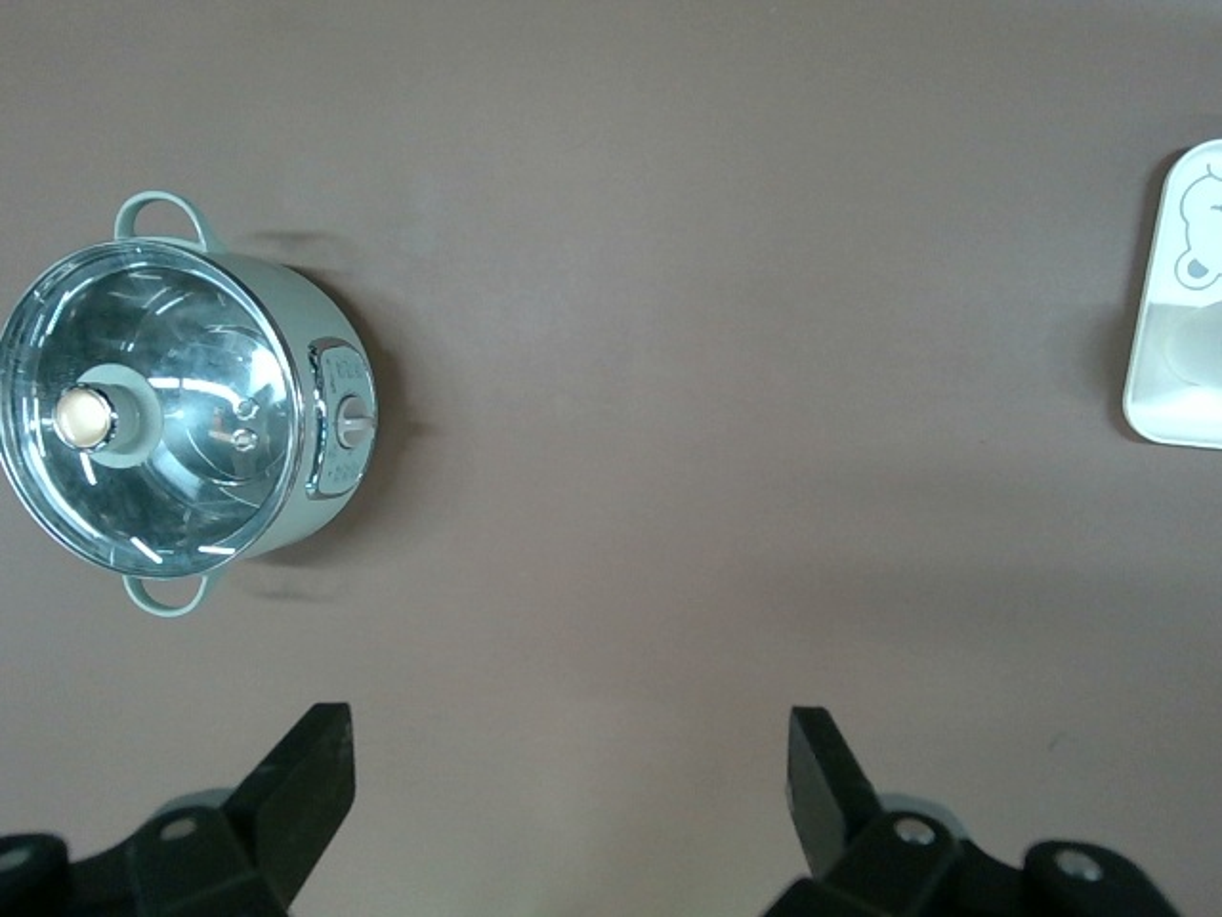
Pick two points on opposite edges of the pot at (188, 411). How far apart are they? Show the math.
Actual size: about 25.9 cm
Edges: (46, 272), (308, 534)
Size in the image = sqrt((308 - 46)^2 + (534 - 272)^2) = 371 px
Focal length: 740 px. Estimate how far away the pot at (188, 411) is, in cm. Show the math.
Depth = focal length * actual size / size in the image = 740 * 25.9 / 371 = 51.7 cm
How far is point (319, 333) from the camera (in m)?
0.550
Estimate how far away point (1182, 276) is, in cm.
54.6
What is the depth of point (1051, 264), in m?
0.562
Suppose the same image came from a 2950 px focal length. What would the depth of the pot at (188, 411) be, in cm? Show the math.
Depth = focal length * actual size / size in the image = 2950 * 25.9 / 371 = 205.9 cm
